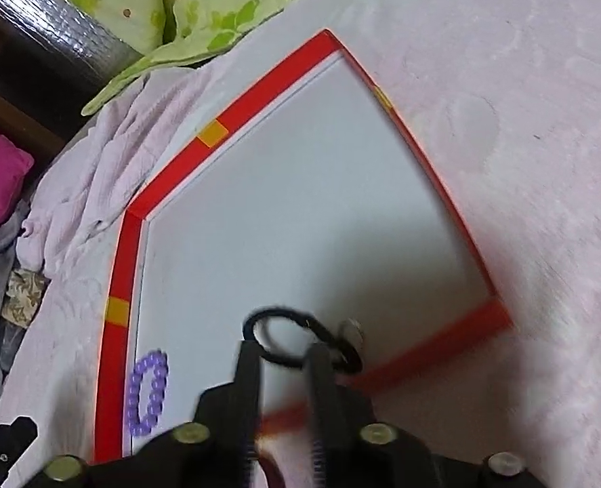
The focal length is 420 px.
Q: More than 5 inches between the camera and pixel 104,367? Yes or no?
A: Yes.
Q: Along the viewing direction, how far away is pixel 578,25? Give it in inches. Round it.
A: 7 inches.
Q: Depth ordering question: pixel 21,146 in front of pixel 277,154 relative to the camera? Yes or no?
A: No.
